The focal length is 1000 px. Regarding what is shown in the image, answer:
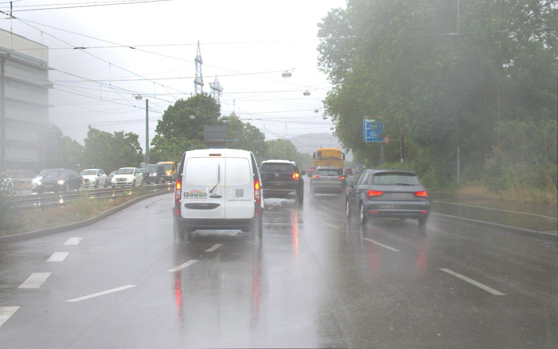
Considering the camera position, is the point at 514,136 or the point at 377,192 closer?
the point at 377,192

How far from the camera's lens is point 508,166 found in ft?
127

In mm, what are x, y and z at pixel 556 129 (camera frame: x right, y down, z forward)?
(10669, -1556, 38055)

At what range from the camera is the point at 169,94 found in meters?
18.3

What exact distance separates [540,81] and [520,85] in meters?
0.89

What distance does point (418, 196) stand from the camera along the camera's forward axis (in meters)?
23.7

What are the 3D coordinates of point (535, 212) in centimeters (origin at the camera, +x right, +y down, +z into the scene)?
(896, 143, 3458)

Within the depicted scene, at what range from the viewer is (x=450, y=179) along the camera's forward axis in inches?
1961

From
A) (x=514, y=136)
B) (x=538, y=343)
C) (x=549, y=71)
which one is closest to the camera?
(x=538, y=343)

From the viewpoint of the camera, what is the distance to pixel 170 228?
60.3 feet

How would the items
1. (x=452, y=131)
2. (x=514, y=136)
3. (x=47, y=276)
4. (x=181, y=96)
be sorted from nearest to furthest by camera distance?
(x=47, y=276), (x=181, y=96), (x=514, y=136), (x=452, y=131)

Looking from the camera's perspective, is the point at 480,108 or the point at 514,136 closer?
the point at 514,136

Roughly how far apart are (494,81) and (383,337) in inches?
1376

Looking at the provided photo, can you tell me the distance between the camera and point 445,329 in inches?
374

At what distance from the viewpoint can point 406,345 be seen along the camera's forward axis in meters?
8.50

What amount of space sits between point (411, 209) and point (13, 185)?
9.28 m

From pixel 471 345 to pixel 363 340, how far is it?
938 millimetres

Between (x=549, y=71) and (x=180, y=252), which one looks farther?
(x=549, y=71)

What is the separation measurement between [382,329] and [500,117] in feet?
117

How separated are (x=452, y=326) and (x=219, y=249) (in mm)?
9263

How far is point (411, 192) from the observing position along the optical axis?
23.6 metres

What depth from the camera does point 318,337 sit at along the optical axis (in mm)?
8836

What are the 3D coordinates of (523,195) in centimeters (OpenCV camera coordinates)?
(860, 83, 3477)
